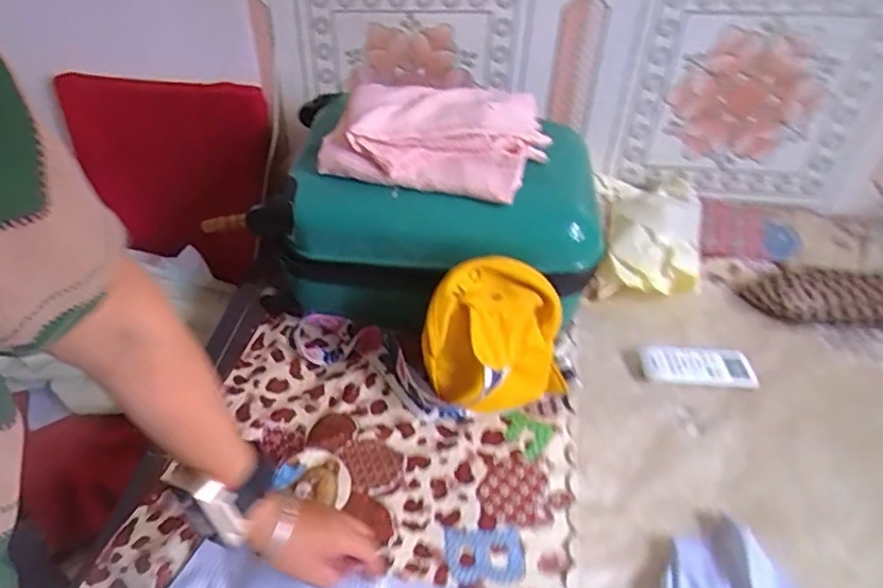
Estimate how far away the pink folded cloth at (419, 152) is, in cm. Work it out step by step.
Opposite edges: (337, 124), (548, 158)
True size ≈ 26.4 cm
Size in pixels = sqrt((548 - 337)^2 + (158 - 124)^2) = 214 px
Focal length ≈ 590 px
Depth = focal length * true size / size in pixels = 590 * 26.4 / 214 = 72.8 cm
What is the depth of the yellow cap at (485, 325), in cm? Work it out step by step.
Opposite edges: (493, 255), (493, 413)
True size ≈ 17.7 cm
Size in pixels = 413 - 255 = 158 px
Depth = focal length * true size / size in pixels = 590 * 17.7 / 158 = 66.1 cm
